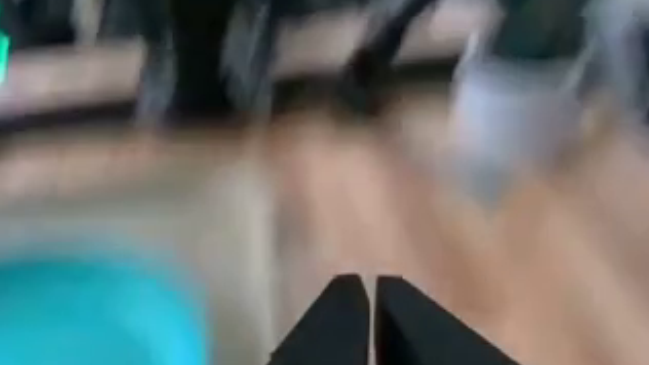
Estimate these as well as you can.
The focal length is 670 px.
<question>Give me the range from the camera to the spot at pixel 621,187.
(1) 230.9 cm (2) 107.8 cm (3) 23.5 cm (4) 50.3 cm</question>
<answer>4</answer>
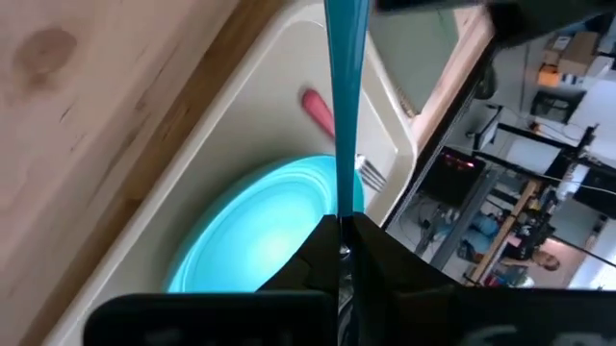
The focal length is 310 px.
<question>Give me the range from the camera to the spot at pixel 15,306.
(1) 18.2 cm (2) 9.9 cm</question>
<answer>1</answer>
